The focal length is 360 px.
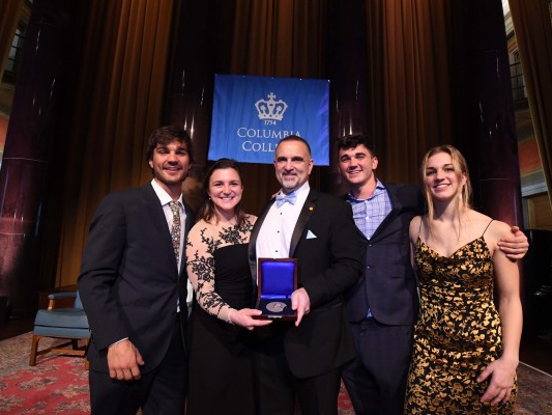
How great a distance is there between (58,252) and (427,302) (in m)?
6.44

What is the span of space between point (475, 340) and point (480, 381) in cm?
14

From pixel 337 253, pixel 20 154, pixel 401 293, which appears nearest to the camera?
pixel 337 253

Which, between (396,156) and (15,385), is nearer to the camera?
(15,385)

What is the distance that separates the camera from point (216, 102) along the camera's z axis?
551 cm

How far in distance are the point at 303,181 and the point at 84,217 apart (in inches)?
229

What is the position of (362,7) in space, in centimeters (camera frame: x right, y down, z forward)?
(139, -319, 570)

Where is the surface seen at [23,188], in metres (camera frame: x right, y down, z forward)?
(-3.78, -0.29, 5.44)

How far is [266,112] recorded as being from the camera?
544 centimetres

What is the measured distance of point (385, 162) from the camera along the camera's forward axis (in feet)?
20.5

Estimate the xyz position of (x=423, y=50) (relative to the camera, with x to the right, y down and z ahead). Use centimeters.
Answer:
(269, -287, 650)

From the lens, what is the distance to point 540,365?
150 inches

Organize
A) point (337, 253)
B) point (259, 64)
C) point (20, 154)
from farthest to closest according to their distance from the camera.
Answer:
point (259, 64) → point (20, 154) → point (337, 253)

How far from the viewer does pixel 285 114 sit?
5.42 m

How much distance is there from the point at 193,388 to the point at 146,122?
5.80 metres

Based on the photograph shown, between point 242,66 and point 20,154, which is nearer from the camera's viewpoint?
point 20,154

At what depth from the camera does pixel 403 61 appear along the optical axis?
21.2ft

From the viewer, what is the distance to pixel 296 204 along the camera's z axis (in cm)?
150

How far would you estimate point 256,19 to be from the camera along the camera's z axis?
21.8ft

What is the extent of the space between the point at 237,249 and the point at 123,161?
547 centimetres

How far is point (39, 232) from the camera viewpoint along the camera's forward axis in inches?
217

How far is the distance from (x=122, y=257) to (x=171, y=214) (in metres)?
0.25

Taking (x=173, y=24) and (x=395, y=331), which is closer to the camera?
(x=395, y=331)
